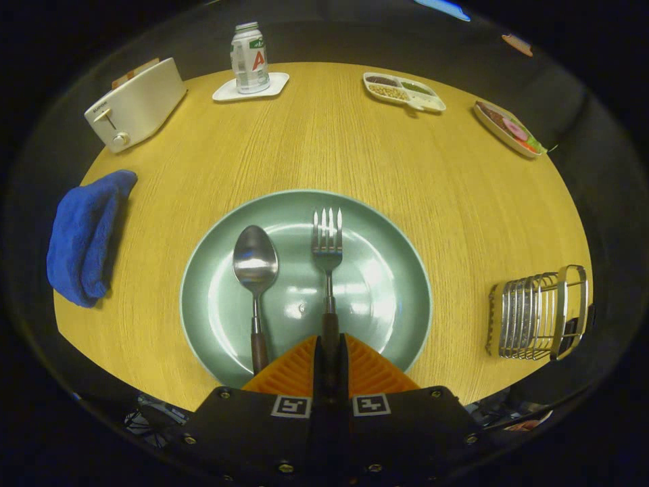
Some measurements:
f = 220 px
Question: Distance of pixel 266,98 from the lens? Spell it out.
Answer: Twenty-nine centimetres.

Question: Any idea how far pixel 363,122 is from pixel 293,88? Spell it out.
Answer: Seventeen centimetres.

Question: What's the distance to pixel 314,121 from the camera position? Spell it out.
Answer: Twenty-seven centimetres.

